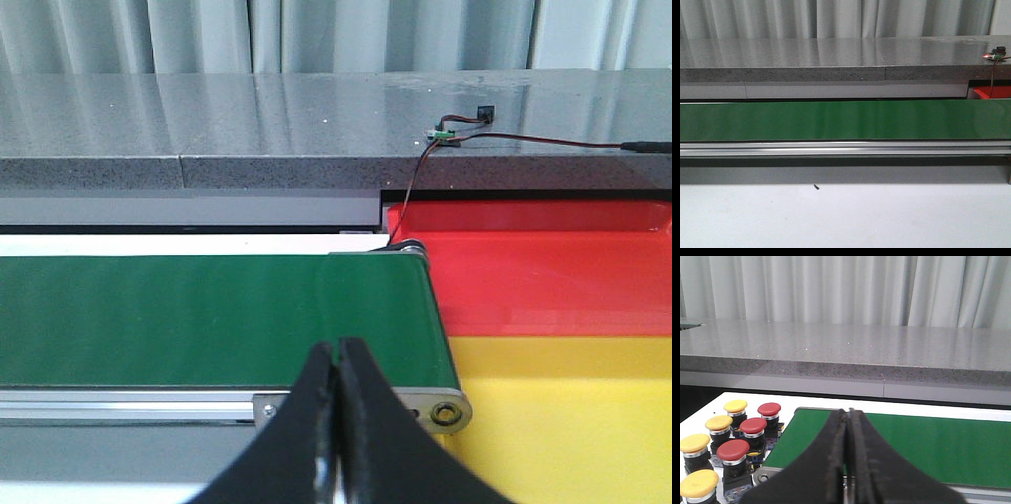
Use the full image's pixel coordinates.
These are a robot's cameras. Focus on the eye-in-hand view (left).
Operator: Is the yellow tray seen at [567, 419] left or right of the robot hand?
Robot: Right
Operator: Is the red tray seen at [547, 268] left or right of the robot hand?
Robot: Right
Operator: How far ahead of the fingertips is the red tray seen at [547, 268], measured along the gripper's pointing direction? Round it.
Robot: 0.37 meters
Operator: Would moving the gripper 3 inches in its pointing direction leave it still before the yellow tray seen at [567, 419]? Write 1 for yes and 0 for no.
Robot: 1
